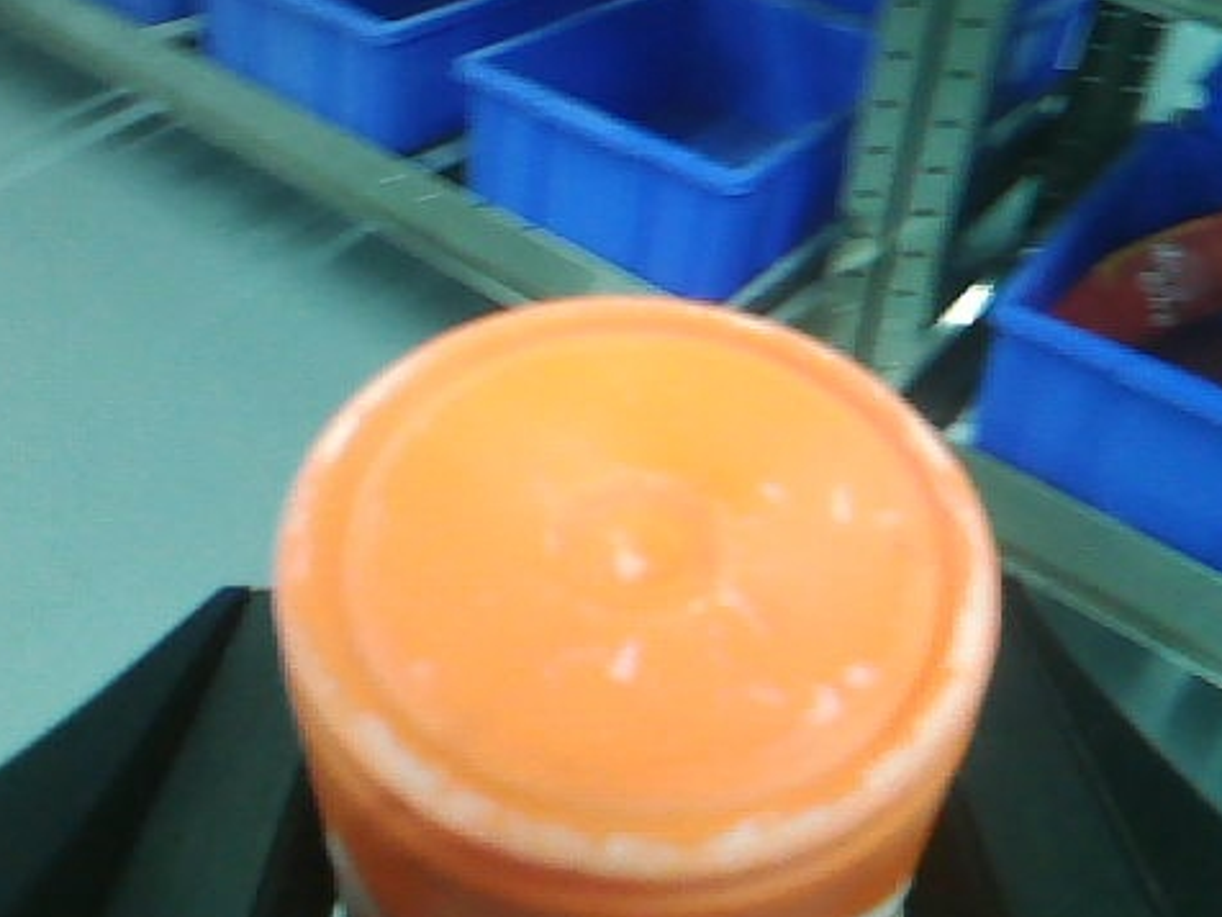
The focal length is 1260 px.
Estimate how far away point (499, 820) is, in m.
0.078
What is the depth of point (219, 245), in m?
1.815
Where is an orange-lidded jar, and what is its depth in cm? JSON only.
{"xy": [637, 592], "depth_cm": 8.9}
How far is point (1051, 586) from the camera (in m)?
1.177
